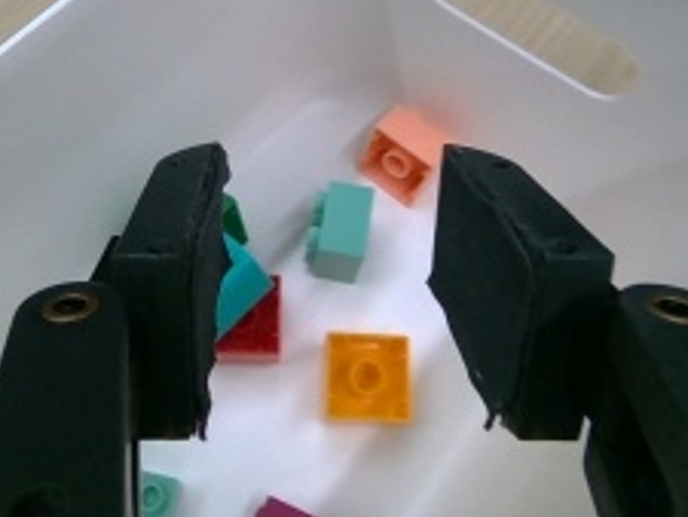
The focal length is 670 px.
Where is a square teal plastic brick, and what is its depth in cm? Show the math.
Location: (340, 221)
Edge pixels: (331, 276), (349, 186)
Apparent span = √((349 − 331)² + (276 − 186)²) = 92 px
Actual span ≈ 3.8 cm
Depth = focal length × actual span / apparent span = 670 × 3.8 / 92 = 27.7 cm
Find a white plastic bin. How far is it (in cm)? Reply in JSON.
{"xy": [264, 26], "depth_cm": 26.2}
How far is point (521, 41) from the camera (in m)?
0.360
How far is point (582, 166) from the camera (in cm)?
26.5
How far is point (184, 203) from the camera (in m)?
0.088
